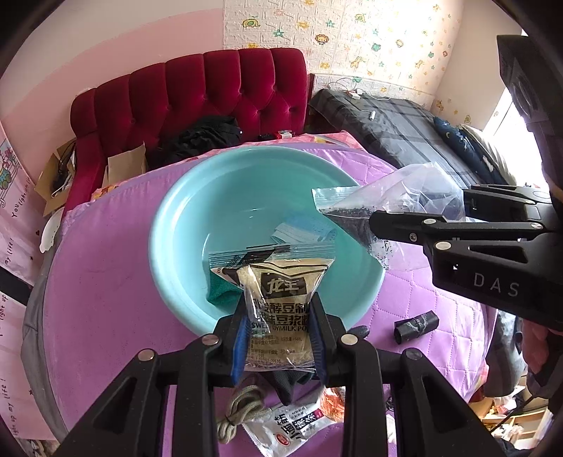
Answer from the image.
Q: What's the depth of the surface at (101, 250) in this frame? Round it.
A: The depth is 0.28 metres.
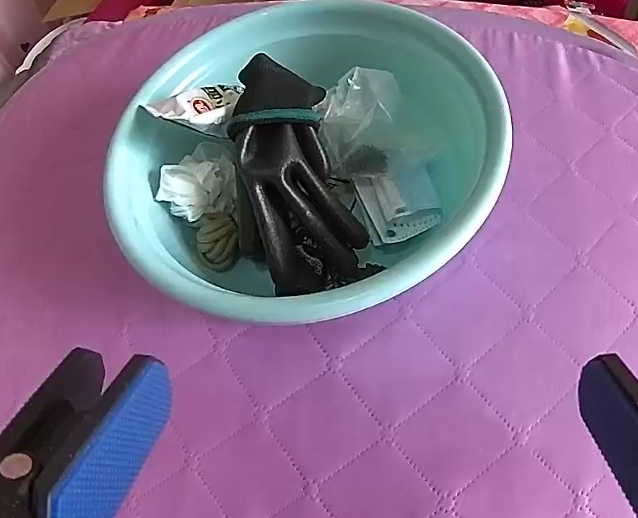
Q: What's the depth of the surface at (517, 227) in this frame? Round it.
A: The depth is 0.35 metres.
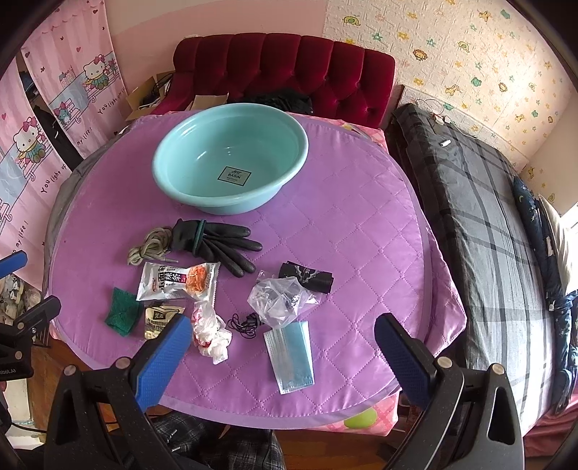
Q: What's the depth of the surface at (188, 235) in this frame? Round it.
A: The depth is 0.32 metres.
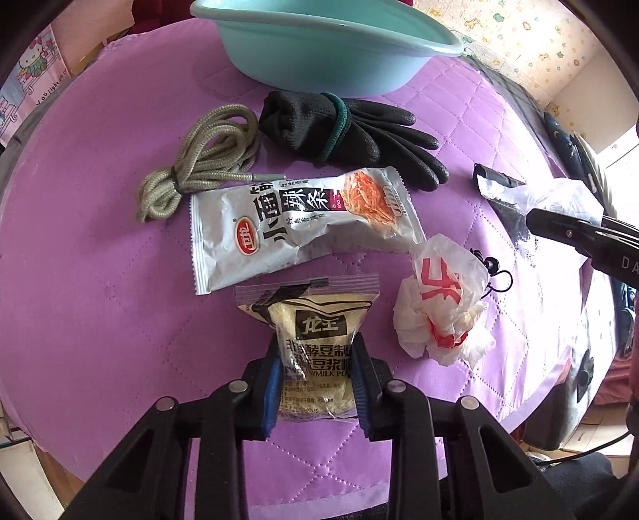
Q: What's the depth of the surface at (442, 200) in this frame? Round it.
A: The depth is 0.18 metres.
